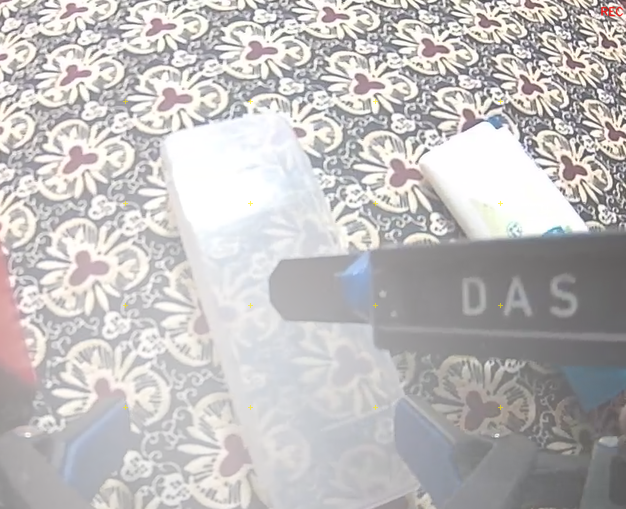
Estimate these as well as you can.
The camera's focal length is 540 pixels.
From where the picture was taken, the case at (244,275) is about 6.2 in away.
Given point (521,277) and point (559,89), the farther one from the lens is point (559,89).
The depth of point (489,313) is 3.0 in.
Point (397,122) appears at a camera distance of 9.4 in.
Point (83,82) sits 9.0 in from the camera.
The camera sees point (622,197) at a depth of 9.5 in.
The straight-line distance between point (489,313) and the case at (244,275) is 3.6 in.
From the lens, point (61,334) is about 7.1 in away.
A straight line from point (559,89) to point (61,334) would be 10.6 in long.
